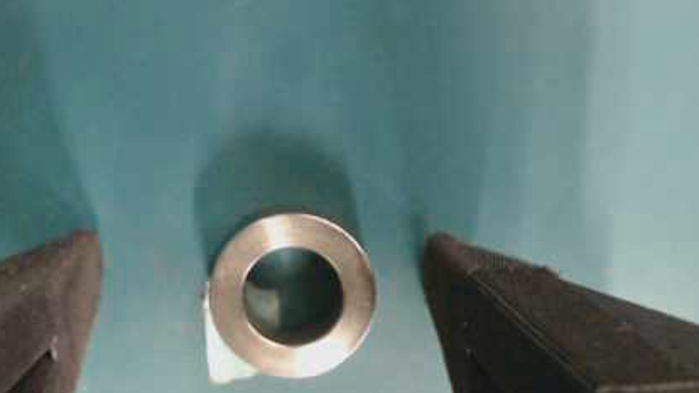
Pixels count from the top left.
* **the washer range from camera:** 15 centimetres.
* **width across the washer:** 2 centimetres.
